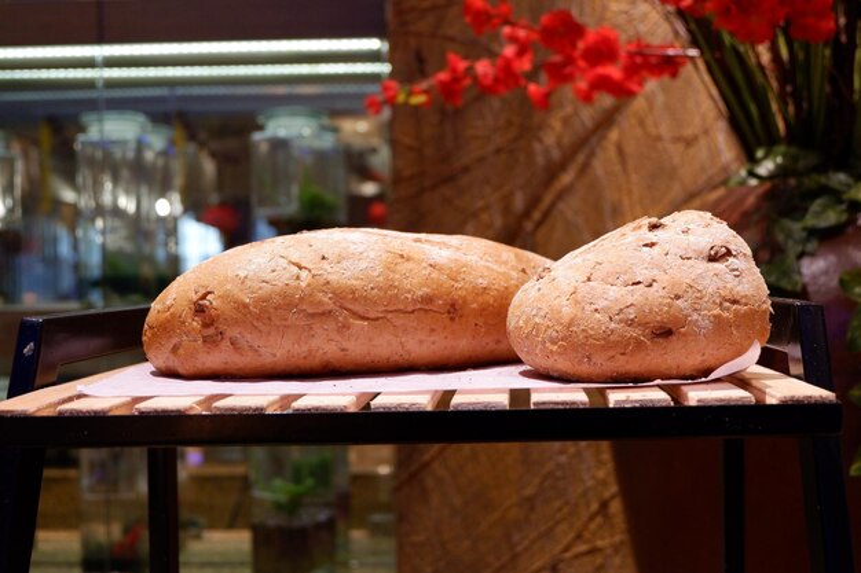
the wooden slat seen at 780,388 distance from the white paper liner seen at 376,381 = 0.222 m.
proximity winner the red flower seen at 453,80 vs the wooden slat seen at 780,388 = The wooden slat.
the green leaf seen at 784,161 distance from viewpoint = 1.087 m.
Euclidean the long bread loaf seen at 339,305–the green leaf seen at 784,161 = 0.380 m.
